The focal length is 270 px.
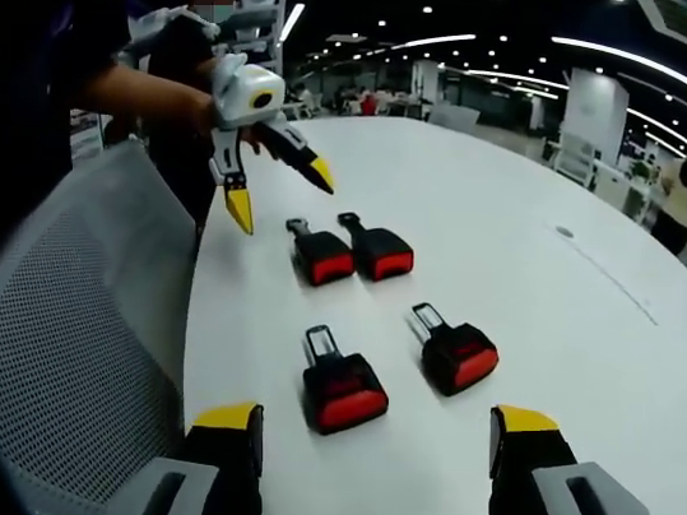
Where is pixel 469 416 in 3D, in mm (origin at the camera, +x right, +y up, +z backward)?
(92, -117, -159)

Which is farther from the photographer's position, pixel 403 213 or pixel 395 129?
pixel 395 129

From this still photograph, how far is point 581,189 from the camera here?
0.69m

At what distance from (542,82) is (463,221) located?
659.0 centimetres

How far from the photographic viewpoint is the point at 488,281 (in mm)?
284

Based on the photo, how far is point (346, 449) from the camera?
0.484 ft

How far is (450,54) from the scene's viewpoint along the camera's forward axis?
4773mm

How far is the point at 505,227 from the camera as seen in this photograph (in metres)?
0.39

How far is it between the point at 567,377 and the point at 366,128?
124.5cm

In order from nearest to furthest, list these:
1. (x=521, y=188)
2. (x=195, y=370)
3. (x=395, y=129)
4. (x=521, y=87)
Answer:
(x=195, y=370) → (x=521, y=188) → (x=395, y=129) → (x=521, y=87)

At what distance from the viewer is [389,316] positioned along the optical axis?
0.25 m

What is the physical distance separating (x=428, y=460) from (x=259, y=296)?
0.721 ft

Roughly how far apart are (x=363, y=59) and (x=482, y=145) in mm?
6119

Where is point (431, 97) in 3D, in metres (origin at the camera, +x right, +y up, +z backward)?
(1.969, 3.833, -5.342)

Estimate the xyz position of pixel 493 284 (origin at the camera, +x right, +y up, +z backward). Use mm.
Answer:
(174, -30, -278)

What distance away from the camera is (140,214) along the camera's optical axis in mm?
286

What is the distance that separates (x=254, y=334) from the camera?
0.23 meters

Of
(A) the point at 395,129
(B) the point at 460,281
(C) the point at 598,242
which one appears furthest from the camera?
(A) the point at 395,129

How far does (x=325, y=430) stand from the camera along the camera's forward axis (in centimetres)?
15.4

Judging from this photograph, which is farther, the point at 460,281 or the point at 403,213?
the point at 403,213

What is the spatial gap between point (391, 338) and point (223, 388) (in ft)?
0.49

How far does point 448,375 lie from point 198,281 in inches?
11.33

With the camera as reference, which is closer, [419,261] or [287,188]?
[419,261]
